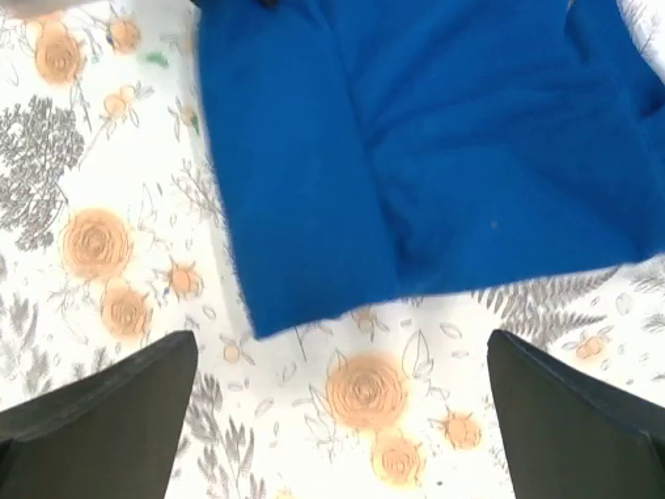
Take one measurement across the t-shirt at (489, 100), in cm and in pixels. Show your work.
True size ≈ 22.2 cm
Edges: (213, 156), (649, 69)
Size in pixels = √((649 - 213)² + (156 - 69)²) = 445 px
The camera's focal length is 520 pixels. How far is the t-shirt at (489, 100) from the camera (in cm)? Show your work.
Depth = focal length × true size / size in pixels = 520 × 22.2 / 445 = 25.9 cm
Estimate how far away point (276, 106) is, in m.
0.24
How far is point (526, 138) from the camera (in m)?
0.26
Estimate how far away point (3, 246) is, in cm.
29.1
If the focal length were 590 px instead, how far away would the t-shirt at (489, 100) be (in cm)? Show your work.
Depth = focal length × true size / size in pixels = 590 × 22.2 / 445 = 29.4 cm
